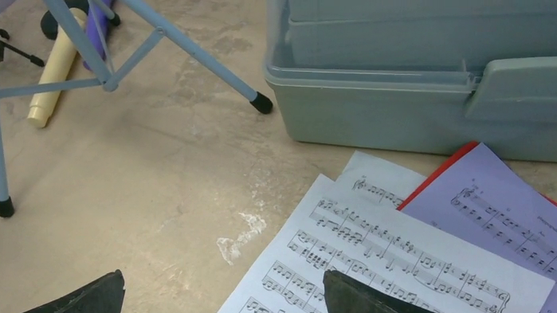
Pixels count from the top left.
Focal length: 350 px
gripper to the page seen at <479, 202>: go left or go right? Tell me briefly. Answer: Right!
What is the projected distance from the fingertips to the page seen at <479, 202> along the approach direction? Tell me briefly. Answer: The page seen at <479, 202>: 14.3 cm.
